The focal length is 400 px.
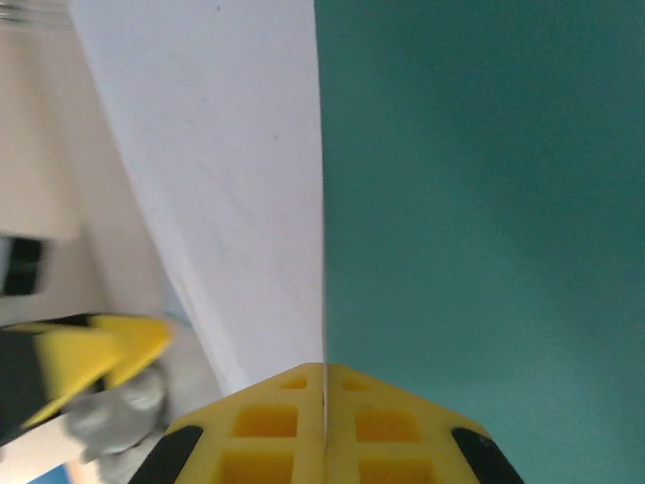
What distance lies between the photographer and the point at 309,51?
23.0 cm

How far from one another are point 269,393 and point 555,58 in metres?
0.159

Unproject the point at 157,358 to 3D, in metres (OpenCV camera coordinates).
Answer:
(-0.238, 0.170, 0.576)

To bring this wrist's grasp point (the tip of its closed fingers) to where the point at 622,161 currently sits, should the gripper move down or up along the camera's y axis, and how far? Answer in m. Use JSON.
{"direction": "up", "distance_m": 0.063}

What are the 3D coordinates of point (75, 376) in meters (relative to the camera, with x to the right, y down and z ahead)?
(-0.135, 0.074, 0.216)

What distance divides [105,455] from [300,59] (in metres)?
0.617

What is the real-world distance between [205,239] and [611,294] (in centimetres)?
30.8

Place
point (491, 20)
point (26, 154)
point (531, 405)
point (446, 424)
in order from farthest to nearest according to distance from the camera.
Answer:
point (26, 154) → point (531, 405) → point (491, 20) → point (446, 424)

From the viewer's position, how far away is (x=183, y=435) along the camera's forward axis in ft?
0.199

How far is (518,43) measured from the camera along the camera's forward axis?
0.514ft

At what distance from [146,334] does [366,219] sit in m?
0.195

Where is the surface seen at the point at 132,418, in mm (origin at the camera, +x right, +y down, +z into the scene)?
(-263, 248, 549)

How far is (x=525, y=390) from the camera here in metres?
0.191

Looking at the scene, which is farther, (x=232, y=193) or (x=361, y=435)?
(x=232, y=193)

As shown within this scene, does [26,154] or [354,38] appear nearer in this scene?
[354,38]

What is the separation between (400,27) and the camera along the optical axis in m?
0.190

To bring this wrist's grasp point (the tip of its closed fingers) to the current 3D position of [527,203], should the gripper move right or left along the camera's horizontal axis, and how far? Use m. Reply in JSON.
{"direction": "right", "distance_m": 0.088}

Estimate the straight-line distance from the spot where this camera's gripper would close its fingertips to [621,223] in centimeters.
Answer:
13.1

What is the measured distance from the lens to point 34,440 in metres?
0.652

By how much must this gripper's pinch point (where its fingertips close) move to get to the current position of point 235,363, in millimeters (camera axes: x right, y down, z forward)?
(-84, 84, 289)

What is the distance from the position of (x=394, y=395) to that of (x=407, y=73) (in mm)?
166

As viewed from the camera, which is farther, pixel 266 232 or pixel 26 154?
pixel 26 154

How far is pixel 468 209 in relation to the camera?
189 mm

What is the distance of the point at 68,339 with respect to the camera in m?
0.217

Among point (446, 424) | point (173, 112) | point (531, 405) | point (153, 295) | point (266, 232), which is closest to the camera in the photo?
point (446, 424)

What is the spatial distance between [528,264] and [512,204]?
0.092 ft

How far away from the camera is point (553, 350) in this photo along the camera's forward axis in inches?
6.97
